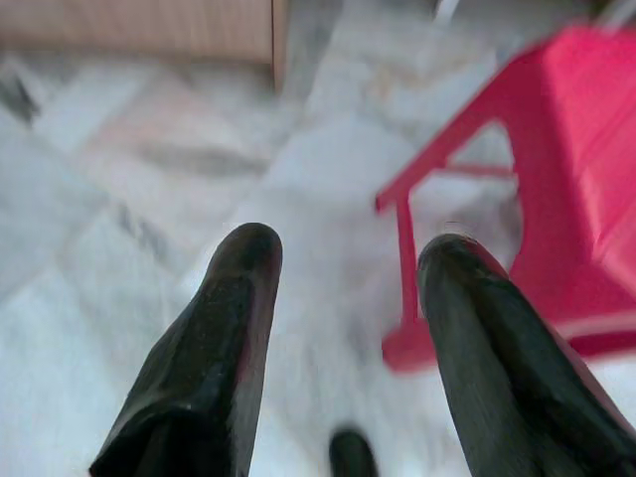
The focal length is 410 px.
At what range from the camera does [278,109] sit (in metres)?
0.870

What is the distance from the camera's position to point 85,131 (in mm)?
824

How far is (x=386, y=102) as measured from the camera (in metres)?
0.900

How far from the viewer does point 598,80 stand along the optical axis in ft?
1.208

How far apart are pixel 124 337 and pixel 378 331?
0.438 m

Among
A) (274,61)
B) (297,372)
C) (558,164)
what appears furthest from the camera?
(274,61)

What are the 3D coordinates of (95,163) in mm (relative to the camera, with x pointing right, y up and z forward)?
(-447, 143, 805)

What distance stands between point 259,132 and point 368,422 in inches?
23.41

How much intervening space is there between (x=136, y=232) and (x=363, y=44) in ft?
2.147

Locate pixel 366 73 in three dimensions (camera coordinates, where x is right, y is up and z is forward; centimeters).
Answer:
(10.4, 36.9, 92.1)

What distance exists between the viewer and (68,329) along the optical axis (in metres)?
0.684

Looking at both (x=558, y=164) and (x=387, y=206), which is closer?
(x=558, y=164)

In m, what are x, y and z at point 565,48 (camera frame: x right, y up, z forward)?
(0.231, 0.175, 0.378)

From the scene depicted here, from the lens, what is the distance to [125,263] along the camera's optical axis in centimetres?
73.2

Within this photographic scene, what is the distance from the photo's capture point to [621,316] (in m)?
0.307

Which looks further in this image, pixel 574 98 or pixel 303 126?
pixel 303 126

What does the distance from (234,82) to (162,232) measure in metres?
0.363

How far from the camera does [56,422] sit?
25.13 inches

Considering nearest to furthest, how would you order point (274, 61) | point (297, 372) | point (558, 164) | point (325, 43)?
point (558, 164)
point (297, 372)
point (274, 61)
point (325, 43)

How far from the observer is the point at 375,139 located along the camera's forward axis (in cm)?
86.9

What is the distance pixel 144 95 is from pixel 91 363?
0.540 m

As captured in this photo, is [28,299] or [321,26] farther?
[321,26]

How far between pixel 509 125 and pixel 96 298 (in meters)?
0.690
